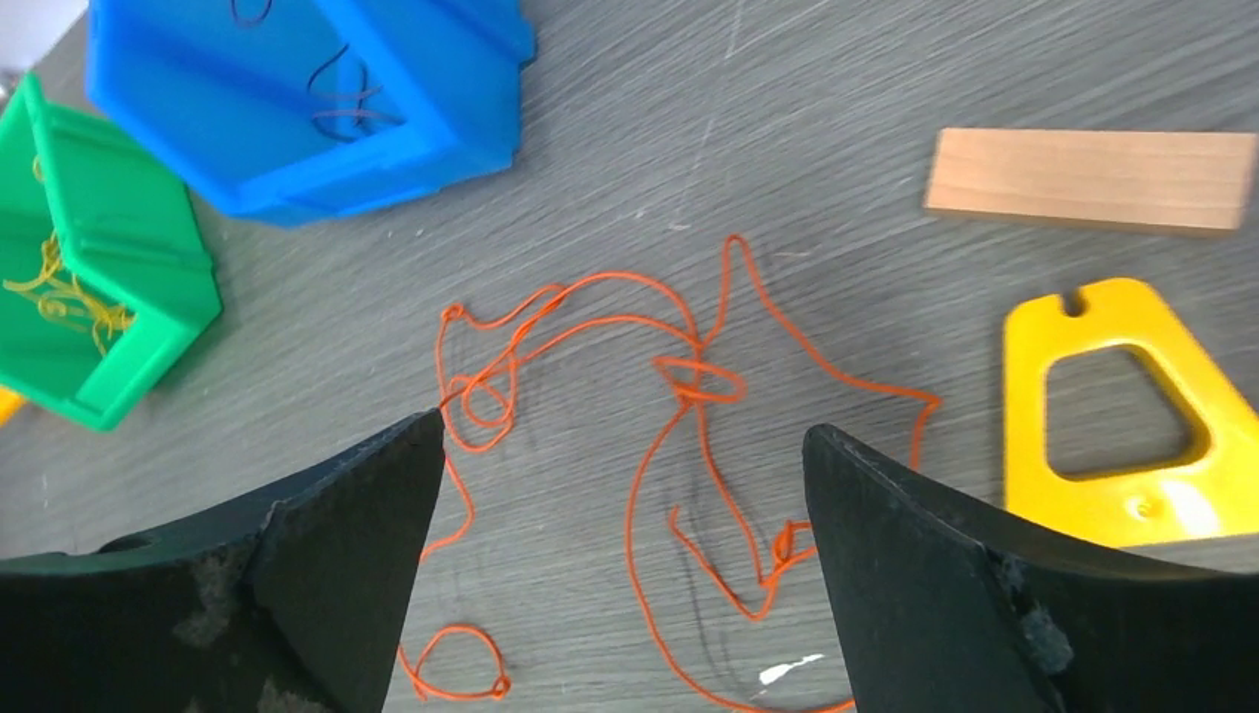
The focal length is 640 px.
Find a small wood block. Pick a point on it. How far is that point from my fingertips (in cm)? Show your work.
Where the fingertips would meet: at (619, 431), depth ≈ 14.9 cm
Small wood block: at (1151, 181), depth ≈ 17.3 cm
Ahead = object depth − fingertip depth = 17.3 − 14.9 = 2.4 cm
Right of the fingertips ≈ 14.4 cm
Down from the fingertips ≈ -6.5 cm
Distance = √(ahead² + right² + down²) = √(2.4² + 14.4² + (-6.5)²) = 16.0 cm
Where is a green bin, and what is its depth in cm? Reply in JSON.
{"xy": [107, 199], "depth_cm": 37.0}
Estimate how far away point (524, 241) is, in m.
0.29
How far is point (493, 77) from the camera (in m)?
0.27
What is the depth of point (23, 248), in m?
0.42
